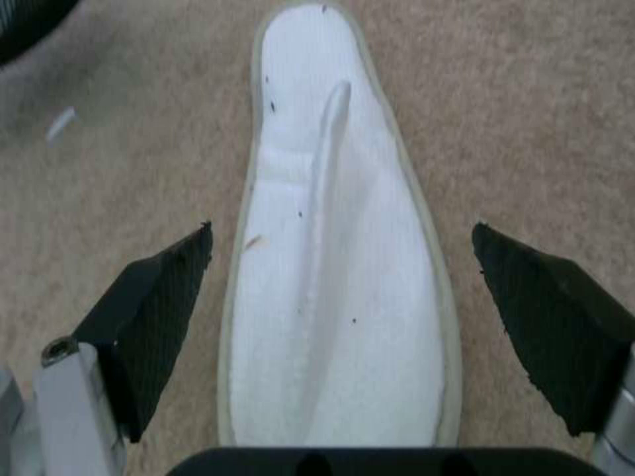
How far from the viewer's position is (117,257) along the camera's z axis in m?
0.189

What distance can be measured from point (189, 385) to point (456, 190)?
0.155 metres

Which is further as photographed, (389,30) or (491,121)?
(389,30)

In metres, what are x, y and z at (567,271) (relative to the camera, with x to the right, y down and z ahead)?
(0.070, 0.007, 0.088)

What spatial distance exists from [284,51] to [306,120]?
0.056 meters

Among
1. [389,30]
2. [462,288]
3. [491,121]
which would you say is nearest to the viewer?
[462,288]

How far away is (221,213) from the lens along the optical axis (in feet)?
0.623

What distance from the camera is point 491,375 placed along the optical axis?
0.434 feet

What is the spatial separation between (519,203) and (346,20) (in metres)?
0.150

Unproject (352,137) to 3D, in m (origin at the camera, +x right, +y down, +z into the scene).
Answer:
(0.019, -0.043, 0.180)

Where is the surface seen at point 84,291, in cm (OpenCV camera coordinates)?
(-13.6, 2.4, 18.3)

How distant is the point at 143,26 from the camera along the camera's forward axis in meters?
0.294

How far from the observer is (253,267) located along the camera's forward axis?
0.164 metres

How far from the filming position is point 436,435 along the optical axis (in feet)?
0.407

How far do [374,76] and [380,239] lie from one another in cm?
9.5

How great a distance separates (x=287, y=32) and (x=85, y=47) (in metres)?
0.208

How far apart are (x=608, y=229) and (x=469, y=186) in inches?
2.46

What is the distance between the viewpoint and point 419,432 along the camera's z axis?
12.4 cm

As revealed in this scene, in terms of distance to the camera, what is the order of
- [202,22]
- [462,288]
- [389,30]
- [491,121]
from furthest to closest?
[202,22] → [389,30] → [491,121] → [462,288]

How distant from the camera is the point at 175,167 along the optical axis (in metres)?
0.212

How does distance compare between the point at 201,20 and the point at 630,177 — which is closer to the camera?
the point at 630,177

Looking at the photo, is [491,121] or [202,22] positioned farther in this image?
[202,22]

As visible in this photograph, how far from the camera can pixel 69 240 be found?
0.201 metres
